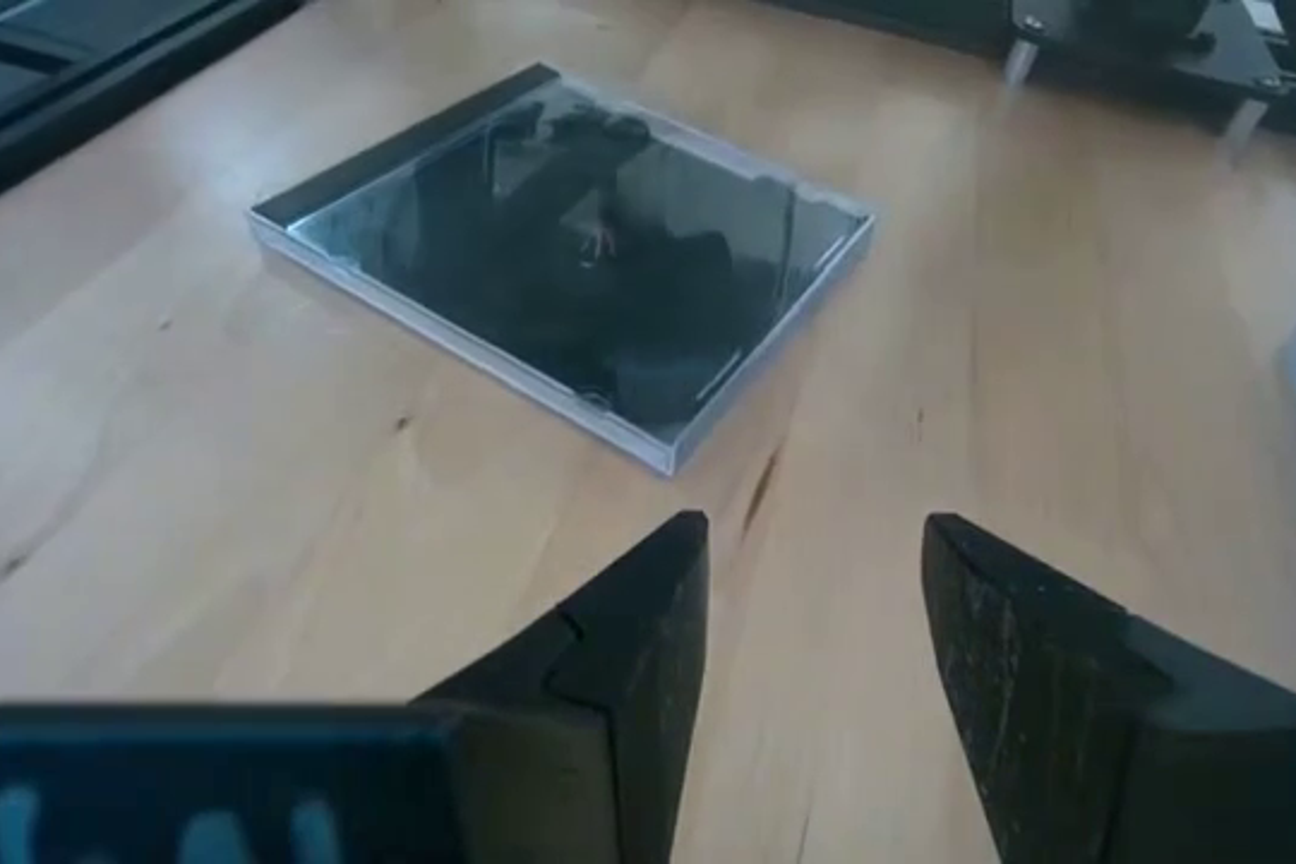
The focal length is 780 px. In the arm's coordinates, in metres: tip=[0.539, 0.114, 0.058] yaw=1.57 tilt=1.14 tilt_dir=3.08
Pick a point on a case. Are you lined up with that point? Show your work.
Case: at (584, 255)
Going straight down, the gripper lands at: (758, 742)
Error right in the picture ≈ -0.055 m
Error up in the picture ≈ 0.142 m
Picture right, in the arm's axes = (cos(yaw), sin(yaw)) = (cos(1.57), sin(1.57)) = (0.001, 1.000)
Picture up, in the arm's axes = (-sin(yaw), cos(yaw)) = (-1.000, 0.001)
Move = error right * picture right + error up * picture up = -0.055 * (0.001, 1.000) + 0.142 * (-1.000, 0.001) = (-0.142, -0.055) m
Goal = tip + move = (0.539, 0.114) + (-0.142, -0.055) = (0.397, 0.059) m
Distance to move = sqrt((-0.142)^2 + (-0.055)^2) = 0.152 m
Lined up (within 0.02 m)? 0.152 >= 0.02, so no
